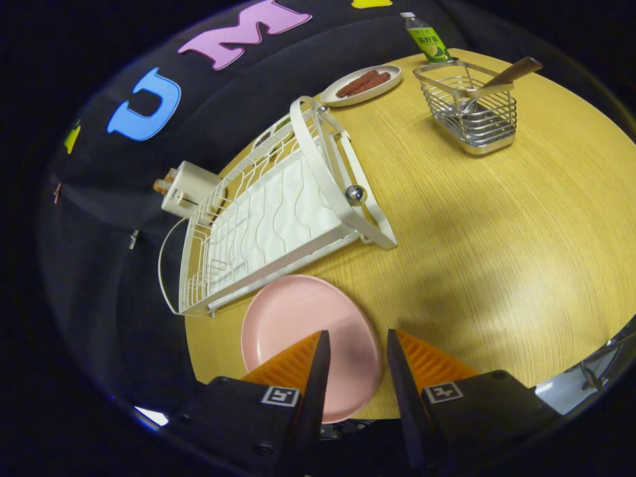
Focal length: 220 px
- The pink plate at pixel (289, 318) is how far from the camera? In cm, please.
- around 23.2 cm
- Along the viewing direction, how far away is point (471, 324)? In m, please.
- around 0.120 m
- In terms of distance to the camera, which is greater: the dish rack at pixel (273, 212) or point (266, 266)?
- the dish rack at pixel (273, 212)
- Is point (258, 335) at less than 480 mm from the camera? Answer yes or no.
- yes
